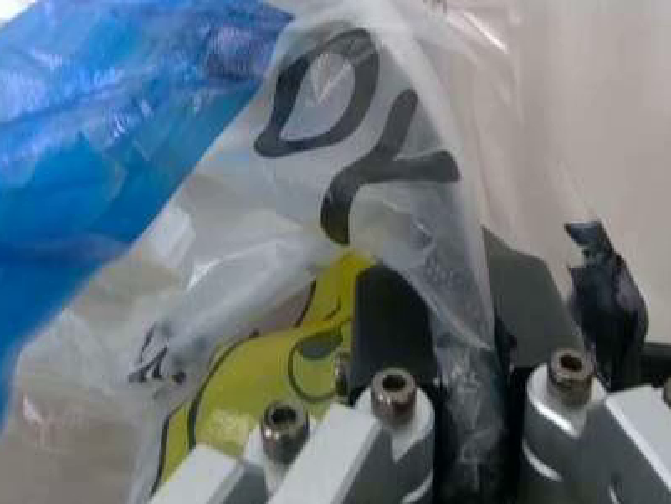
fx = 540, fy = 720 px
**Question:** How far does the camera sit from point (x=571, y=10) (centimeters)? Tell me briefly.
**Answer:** From the lens, point (x=571, y=10) is about 35.4 cm away.

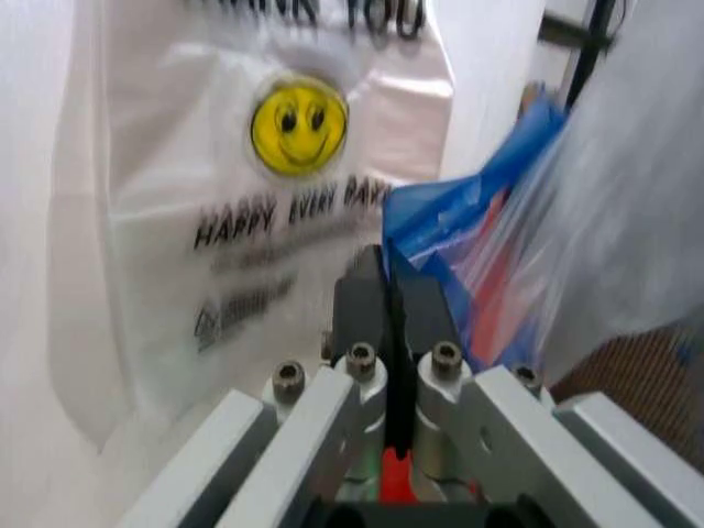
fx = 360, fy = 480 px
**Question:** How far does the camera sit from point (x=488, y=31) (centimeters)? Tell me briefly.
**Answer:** From the lens, point (x=488, y=31) is about 52.1 cm away.

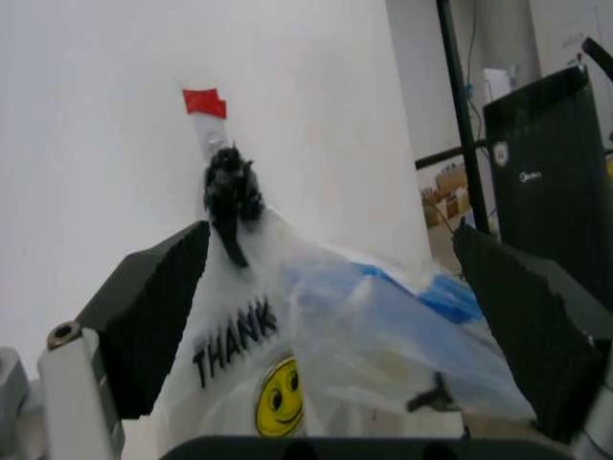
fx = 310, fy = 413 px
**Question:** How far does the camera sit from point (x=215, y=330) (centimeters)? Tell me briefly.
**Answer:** From the lens, point (x=215, y=330) is about 35.4 cm away.

